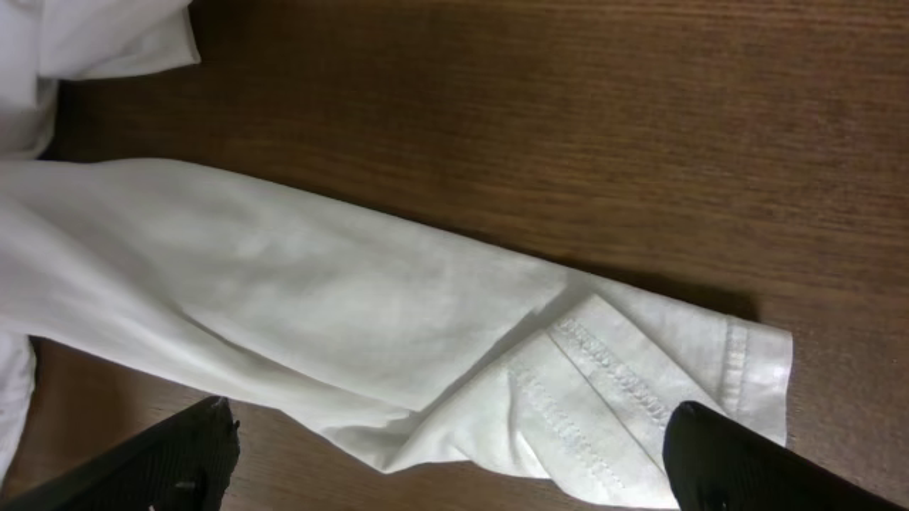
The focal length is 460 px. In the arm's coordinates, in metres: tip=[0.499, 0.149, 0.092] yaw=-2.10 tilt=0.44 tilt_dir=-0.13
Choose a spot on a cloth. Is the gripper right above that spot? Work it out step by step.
Cloth: at (446, 349)
Where the gripper would land: (493, 331)
Gap right in the image ≈ -0.019 m
Gap up in the image ≈ -0.009 m
Image right, in the arm's axes = (cos(yaw), sin(yaw)) = (cos(-2.10), sin(-2.10)) = (-0.505, -0.863)
Image up, in the arm's axes = (-sin(yaw), cos(yaw)) = (0.863, -0.505)
Move = gap right × image right + gap up × image up = -0.019 × (-0.505, -0.863) + (-0.009) × (0.863, -0.505) = (0.002, 0.021) m
Goal = tip + move = (0.499, 0.149) + (0.002, 0.021) = (0.501, 0.170) m
Distance to move = √(0.002² + 0.021²) = 0.021 m
Lined up (within 0.02 m)? 0.021 ≥ 0.02, so no
